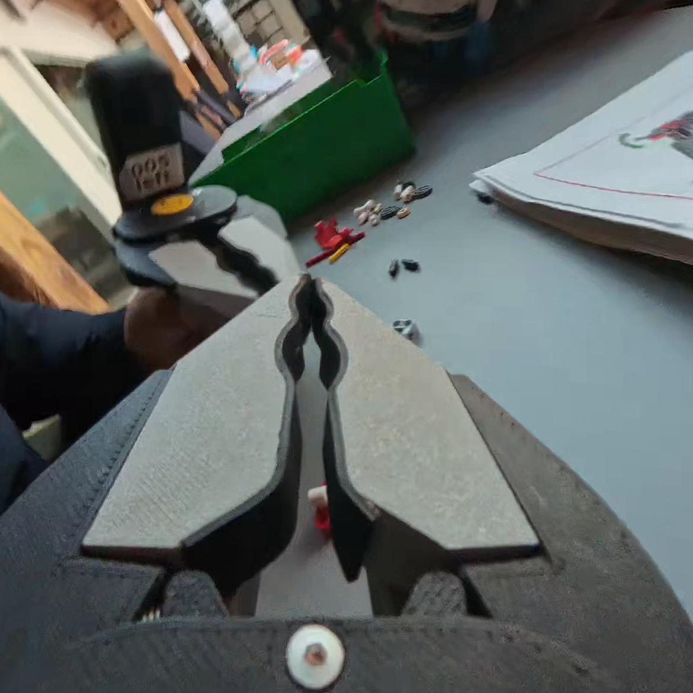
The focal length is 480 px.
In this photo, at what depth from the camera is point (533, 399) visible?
20.9 centimetres

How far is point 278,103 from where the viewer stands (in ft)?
4.536

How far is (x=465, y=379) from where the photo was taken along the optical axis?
9.8 cm

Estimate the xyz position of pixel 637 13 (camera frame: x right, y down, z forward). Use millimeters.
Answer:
(307, -357, 522)

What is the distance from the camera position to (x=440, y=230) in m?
0.372

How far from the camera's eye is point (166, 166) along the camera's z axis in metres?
0.280

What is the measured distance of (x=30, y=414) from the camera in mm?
399

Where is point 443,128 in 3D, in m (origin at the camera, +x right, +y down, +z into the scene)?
(0.111, -0.260, 0.567)

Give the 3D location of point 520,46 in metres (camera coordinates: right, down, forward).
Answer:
(0.219, -0.387, 0.617)

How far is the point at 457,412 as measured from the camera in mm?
89

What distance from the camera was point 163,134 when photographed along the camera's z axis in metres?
0.263

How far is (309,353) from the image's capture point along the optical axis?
327 mm
